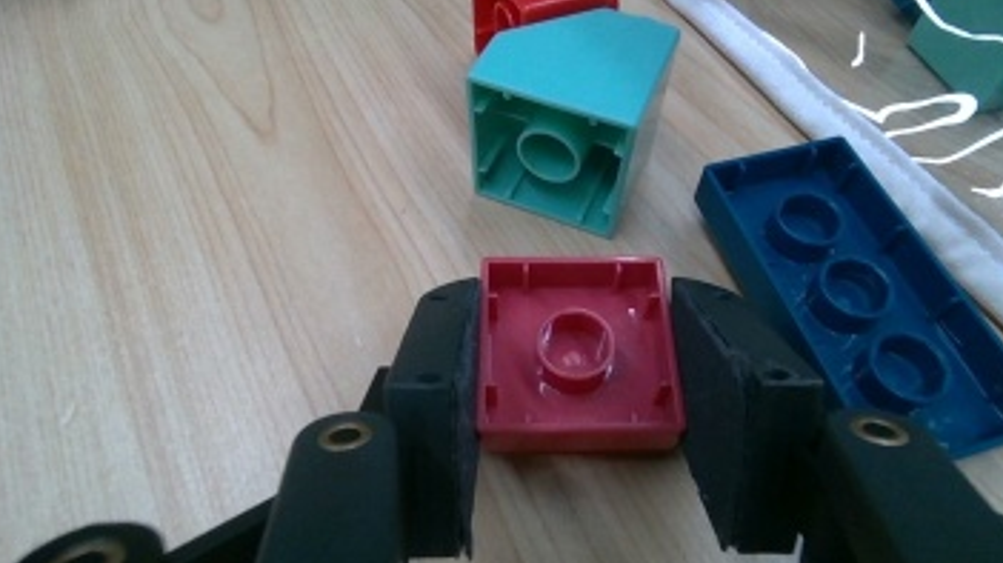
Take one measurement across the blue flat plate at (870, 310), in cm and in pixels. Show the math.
Actual size: about 6.3 cm
Edges: (747, 157), (976, 449)
Size in the image = sqrt((976 - 747)^2 + (449 - 157)^2) = 371 px
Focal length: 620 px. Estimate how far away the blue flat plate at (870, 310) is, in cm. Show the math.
Distance from the camera = focal length * actual size / size in the image = 620 * 6.3 / 371 = 10.5 cm
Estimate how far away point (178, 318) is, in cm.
11.7
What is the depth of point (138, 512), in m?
0.099
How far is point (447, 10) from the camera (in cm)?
16.9
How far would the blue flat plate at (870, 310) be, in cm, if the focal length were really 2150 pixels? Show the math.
Distance from the camera = focal length * actual size / size in the image = 2150 * 6.3 / 371 = 36.5 cm
